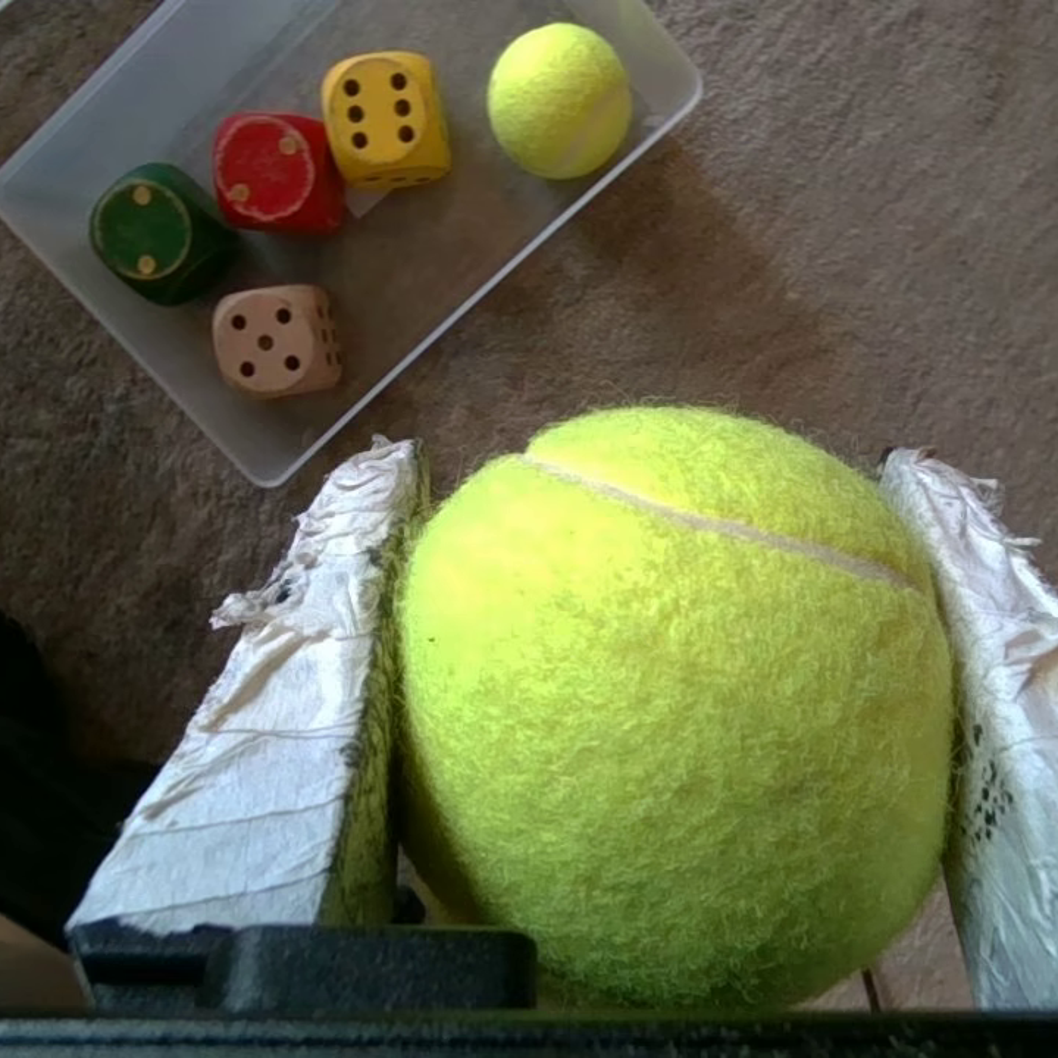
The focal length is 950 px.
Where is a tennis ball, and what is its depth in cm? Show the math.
Position in the image: (560, 78)
Opposite edges: (490, 111), (629, 91)
Size in the image = √((629 − 490)² + (111 − 91)²) = 140 px
Real size ≈ 6.3 cm
Depth = focal length × real size / size in the image = 950 × 6.3 / 140 = 42.8 cm
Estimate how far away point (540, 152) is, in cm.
42.6
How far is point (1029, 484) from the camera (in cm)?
50.0
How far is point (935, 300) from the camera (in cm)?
48.3
